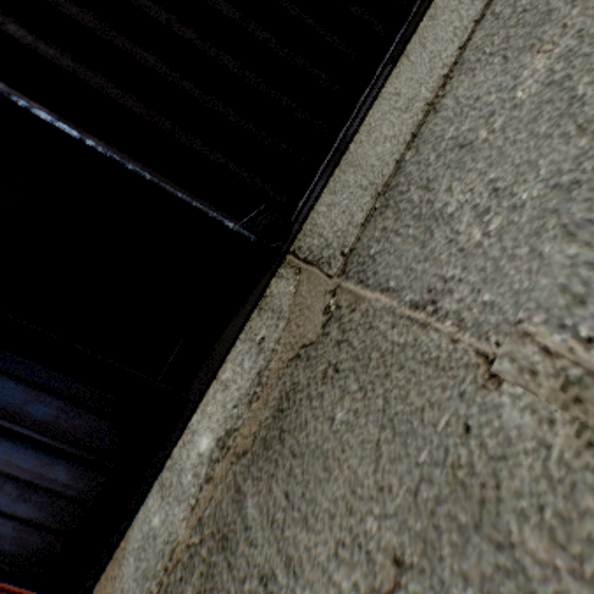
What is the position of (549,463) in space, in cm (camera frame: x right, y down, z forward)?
(104, 65, 242)

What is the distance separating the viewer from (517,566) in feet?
7.77

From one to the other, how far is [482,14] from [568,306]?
3503 mm

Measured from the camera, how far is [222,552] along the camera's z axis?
4.50 m

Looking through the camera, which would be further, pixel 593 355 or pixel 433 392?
pixel 433 392

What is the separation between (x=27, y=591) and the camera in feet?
20.1

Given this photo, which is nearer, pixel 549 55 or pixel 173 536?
pixel 549 55

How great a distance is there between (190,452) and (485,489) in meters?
3.89

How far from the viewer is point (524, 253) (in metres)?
3.04

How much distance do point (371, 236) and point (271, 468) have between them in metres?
1.94

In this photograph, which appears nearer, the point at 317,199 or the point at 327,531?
the point at 327,531

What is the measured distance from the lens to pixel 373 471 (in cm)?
339

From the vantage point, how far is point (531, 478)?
246cm

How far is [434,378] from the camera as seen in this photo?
3259mm

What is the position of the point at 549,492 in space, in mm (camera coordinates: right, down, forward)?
(1012, 751, 2365)

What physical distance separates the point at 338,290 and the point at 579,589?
9.73ft

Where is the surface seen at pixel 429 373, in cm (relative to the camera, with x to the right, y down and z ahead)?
(77, 41, 332)

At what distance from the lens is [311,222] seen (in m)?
6.17

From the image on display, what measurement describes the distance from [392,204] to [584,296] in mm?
2236

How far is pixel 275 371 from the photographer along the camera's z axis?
517 centimetres

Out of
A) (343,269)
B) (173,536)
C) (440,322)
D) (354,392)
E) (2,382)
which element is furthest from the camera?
(2,382)

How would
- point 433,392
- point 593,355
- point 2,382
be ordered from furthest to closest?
point 2,382 > point 433,392 > point 593,355

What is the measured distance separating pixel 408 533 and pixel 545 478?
0.82 meters
